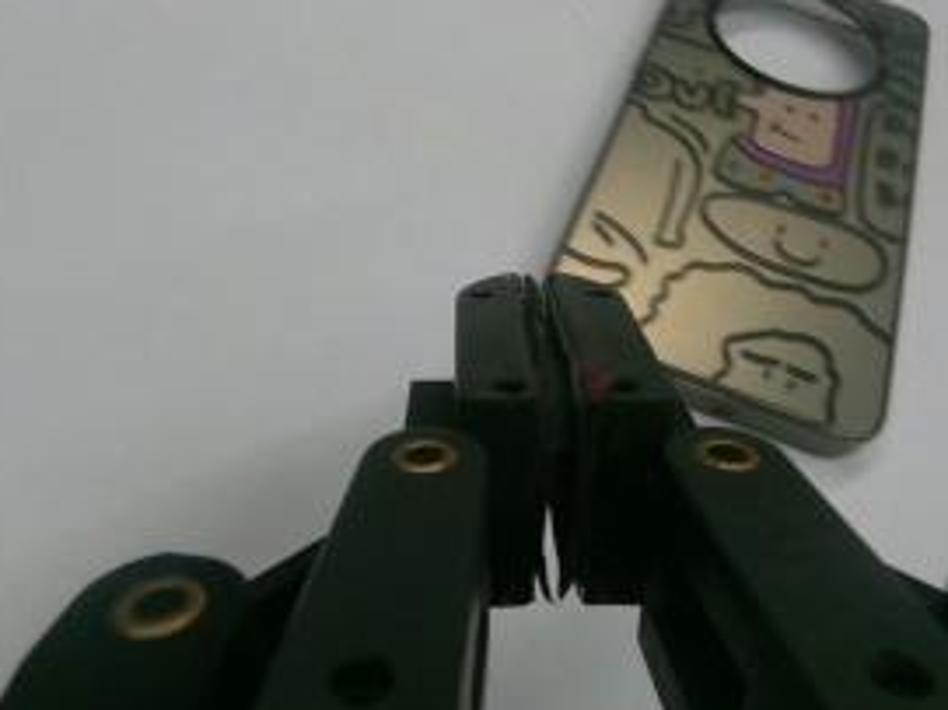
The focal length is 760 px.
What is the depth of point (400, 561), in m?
0.06
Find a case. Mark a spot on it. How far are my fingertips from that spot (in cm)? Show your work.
Where the fingertips would meet: at (527, 356), depth: about 10.8 cm
Case: at (771, 197), depth: about 19.0 cm
Ahead = object depth - fingertip depth = 19.0 - 10.8 = 8.2 cm
Right of the fingertips: about 6.5 cm
Down from the fingertips: about -4.3 cm
Distance = sqrt(ahead^2 + right^2 + down^2) = sqrt(8.2^2 + 6.5^2 + (-4.3)^2) = 11.3 cm
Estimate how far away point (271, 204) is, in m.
0.18
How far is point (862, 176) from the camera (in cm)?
19.6
